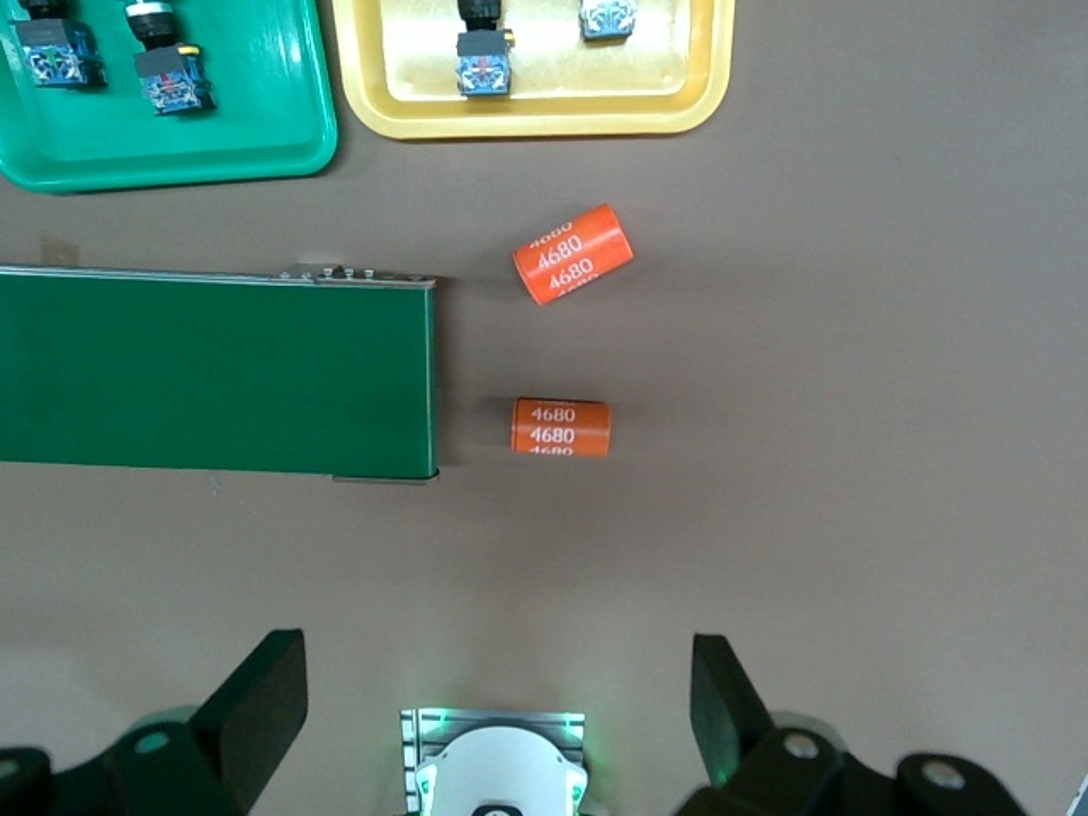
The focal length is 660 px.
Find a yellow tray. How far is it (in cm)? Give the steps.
Location: (651, 84)
Endpoints: (342, 69), (728, 69)
Size in pixels = 728 - 342 = 386 px
Actual size ≈ 26.4 cm
Depth = focal length * actual size / size in pixels = 660 * 26.4 / 386 = 45.1 cm
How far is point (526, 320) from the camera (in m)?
0.541
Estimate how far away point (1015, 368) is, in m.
0.553
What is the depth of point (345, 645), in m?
0.669
